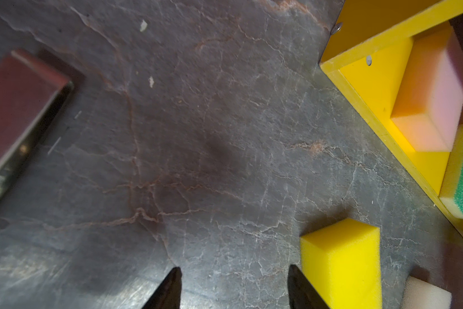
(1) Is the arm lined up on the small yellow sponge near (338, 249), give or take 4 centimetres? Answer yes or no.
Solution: No
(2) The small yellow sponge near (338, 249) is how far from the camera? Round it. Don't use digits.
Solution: Fifteen centimetres
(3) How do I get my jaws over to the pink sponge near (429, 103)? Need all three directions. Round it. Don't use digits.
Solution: Nineteen centimetres to the right, six centimetres up and thirteen centimetres forward
